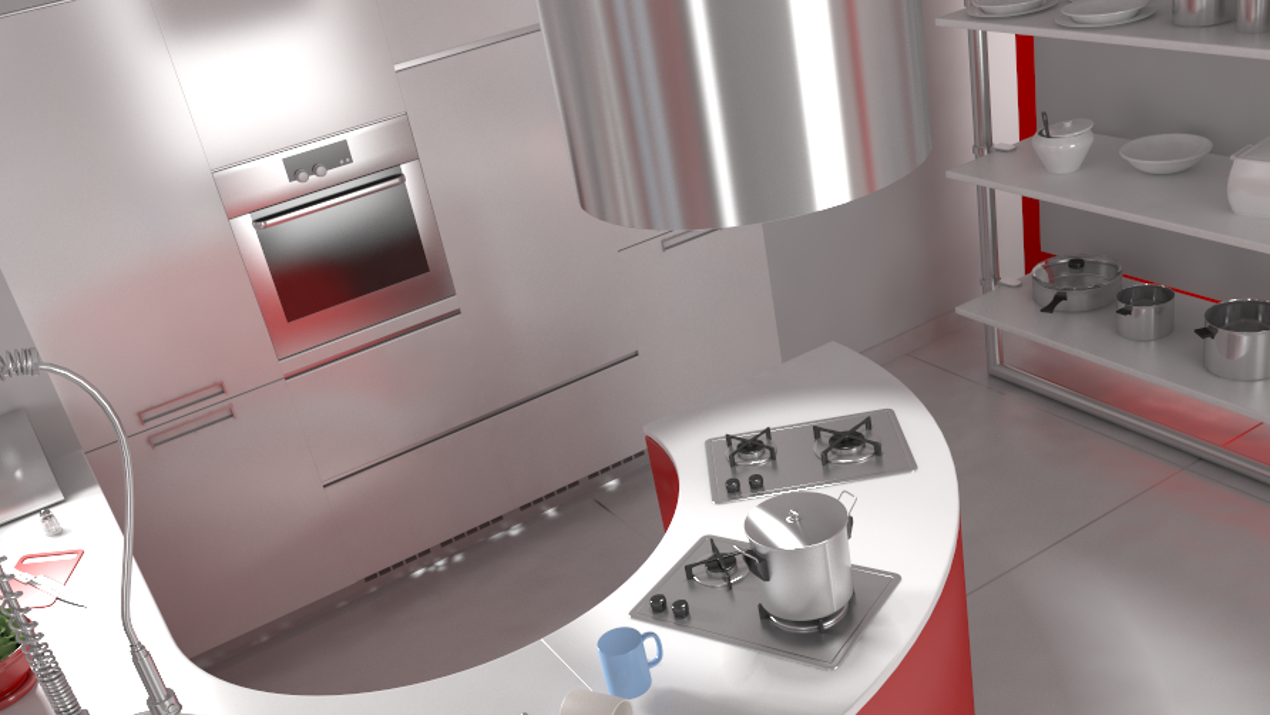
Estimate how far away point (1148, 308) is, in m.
4.07
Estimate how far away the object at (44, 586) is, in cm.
294.5
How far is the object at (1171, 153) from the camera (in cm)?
395.2
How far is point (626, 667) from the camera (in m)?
2.19
